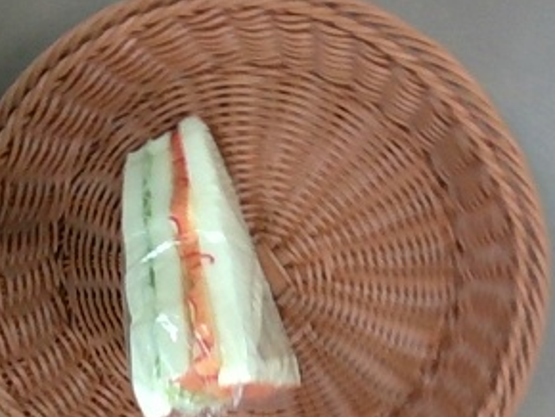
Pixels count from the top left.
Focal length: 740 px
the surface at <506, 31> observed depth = 39.0 centimeters
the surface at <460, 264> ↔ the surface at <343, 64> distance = 12.3 centimeters
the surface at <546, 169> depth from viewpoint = 39.6 centimeters
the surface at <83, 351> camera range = 42.6 centimeters
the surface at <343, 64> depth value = 37.2 centimeters
